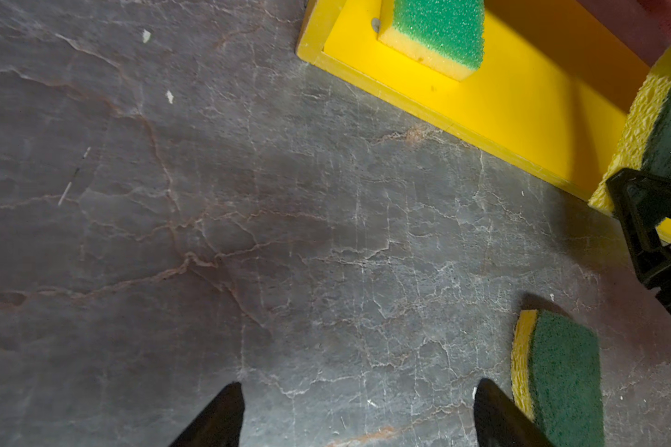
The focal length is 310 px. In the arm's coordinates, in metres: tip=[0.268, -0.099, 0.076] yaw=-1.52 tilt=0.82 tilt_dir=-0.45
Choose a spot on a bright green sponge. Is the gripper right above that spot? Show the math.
Bright green sponge: pixel (440, 4)
Going straight down, the gripper lands at: (297, 359)
Error right in the image ≈ 0.072 m
Error up in the image ≈ 0.196 m
Image right, in the arm's axes = (cos(yaw), sin(yaw)) = (cos(-1.52), sin(-1.52)) = (0.051, -0.999)
Image up, in the arm's axes = (-sin(yaw), cos(yaw)) = (0.999, 0.051)
Move = error right × image right + error up × image up = 0.072 × (0.051, -0.999) + 0.196 × (0.999, 0.051) = (0.199, -0.062) m
New position = tip + move = (0.268, -0.099) + (0.199, -0.062) = (0.467, -0.161) m
Length of the move = √(0.199² + (-0.062)²) = 0.208 m
Lined up (within 0.02 m)? 0.208 ≥ 0.02, so no
